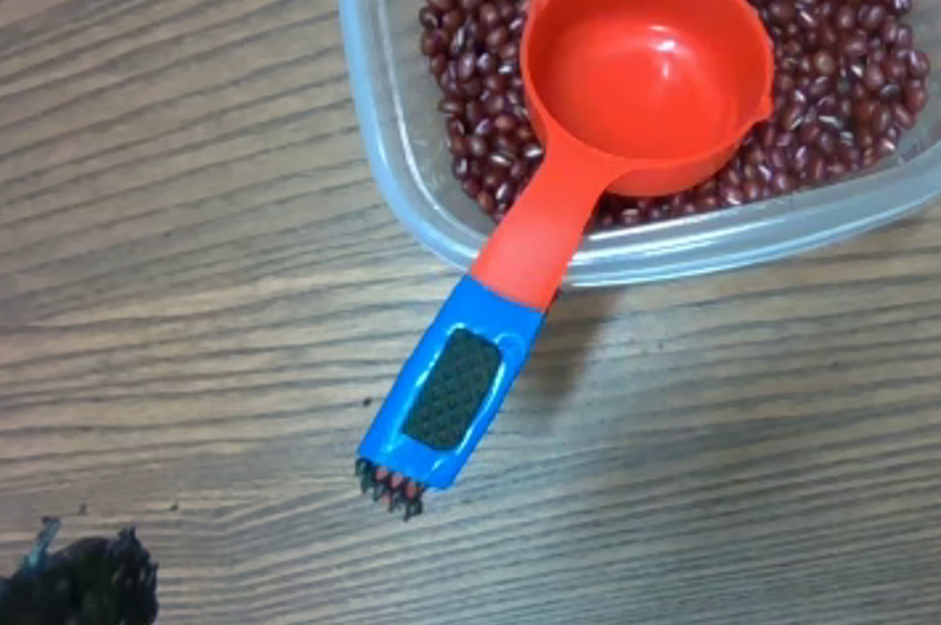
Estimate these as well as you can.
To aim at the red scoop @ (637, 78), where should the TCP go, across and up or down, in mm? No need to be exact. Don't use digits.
Right by sixteen millimetres; up by twenty millimetres

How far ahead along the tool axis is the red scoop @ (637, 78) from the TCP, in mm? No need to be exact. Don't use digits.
One hundred sixty-nine millimetres

